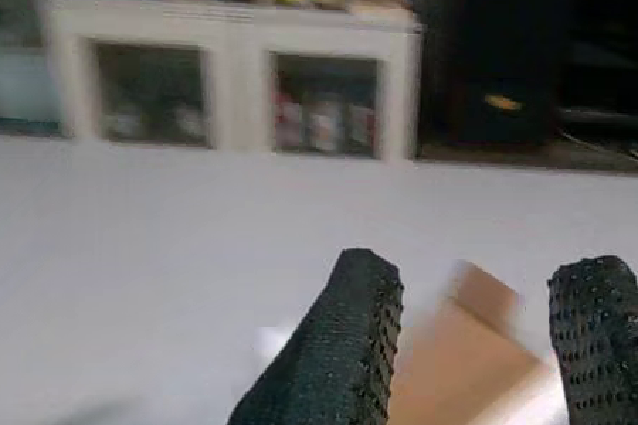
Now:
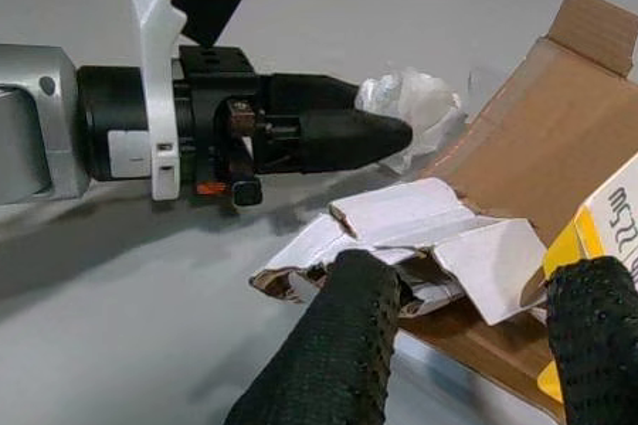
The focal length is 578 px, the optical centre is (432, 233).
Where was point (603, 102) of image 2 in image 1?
[487, 357]
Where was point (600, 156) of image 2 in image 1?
[480, 403]
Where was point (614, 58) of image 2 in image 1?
[499, 322]
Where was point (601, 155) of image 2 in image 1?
[481, 402]
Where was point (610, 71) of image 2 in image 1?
[495, 331]
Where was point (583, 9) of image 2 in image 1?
[477, 281]
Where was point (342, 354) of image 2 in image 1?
on the gripper
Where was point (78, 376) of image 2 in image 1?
out of view
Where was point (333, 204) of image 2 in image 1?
out of view
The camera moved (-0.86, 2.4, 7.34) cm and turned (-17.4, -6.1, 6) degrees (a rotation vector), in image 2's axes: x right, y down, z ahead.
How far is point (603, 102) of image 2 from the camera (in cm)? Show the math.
In image 1: (487, 357)
Lens distortion: small
With the camera's turn undone = (487, 357) rotated by (17.4, 6.1, -6) degrees = (552, 171)
Parallax in y = 171 - 102 = 69 px
Pixels from centre = 171 - 233 = -62 px
Depth = (focal length * move down - pixels from centre * move ahead) / parallax = (578 * 2.4 - (-62) * 7.34) / 69 = (1387.2 - (-455.08)) / 69 = 1842.28 / 69 = 26.7 cm
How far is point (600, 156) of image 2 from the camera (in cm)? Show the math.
In image 1: (480, 403)
Lens distortion: small
With the camera's turn undone = (480, 403) rotated by (17.4, 6.1, -6) degrees = (548, 215)
Parallax in y = 215 - 156 = 59 px
Pixels from centre = 215 - 233 = -18 px
Depth = (focal length * move down - pixels from centre * move ahead) / parallax = (578 * 2.4 - (-18) * 7.34) / 59 = (1387.2 - (-132.12)) / 59 = 1519.32 / 59 = 25.8 cm
